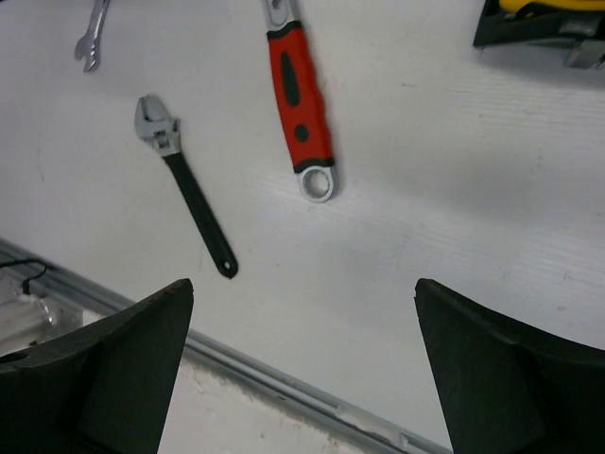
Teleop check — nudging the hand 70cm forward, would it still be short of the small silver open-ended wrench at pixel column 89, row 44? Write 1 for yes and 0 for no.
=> 0
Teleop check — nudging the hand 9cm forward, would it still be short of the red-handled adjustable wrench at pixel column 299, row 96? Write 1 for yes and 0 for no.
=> 1
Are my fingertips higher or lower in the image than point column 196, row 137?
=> lower
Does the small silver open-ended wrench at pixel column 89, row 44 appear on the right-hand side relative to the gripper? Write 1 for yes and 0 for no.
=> 0
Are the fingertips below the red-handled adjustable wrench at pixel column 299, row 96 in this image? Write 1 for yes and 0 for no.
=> 1
